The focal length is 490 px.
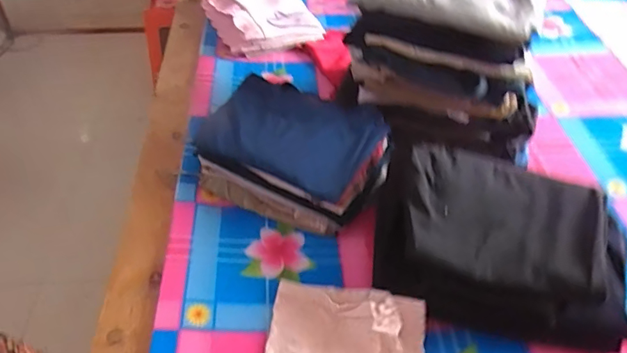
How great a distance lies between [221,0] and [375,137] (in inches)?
27.55

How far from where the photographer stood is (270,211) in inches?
33.64

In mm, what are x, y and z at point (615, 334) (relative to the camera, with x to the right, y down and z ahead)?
(400, 209, 690)

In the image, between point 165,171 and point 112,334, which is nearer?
point 112,334

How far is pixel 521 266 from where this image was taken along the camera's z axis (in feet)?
2.264

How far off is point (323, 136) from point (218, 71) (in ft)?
1.383

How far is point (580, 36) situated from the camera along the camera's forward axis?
1305mm

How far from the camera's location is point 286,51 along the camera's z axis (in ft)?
4.039

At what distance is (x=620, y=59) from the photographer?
48.69 inches

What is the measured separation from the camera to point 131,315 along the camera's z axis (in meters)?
0.706

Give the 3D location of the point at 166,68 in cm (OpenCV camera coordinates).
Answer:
(-35.6, -26.1, 116.7)

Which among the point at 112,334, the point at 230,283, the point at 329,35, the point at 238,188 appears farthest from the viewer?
the point at 329,35

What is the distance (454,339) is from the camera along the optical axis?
730 millimetres

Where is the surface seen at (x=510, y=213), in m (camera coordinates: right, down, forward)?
(0.286, 0.054, 0.740)

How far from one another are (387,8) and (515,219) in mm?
384

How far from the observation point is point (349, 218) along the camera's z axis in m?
0.834

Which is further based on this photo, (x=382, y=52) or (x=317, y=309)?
(x=382, y=52)

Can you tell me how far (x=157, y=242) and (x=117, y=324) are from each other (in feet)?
0.483

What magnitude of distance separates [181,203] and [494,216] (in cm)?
50.5

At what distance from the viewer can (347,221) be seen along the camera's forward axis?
831 mm

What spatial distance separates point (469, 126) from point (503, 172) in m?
0.190

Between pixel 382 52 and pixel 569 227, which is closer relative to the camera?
pixel 569 227

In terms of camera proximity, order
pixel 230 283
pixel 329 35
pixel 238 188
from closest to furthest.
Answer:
pixel 230 283
pixel 238 188
pixel 329 35
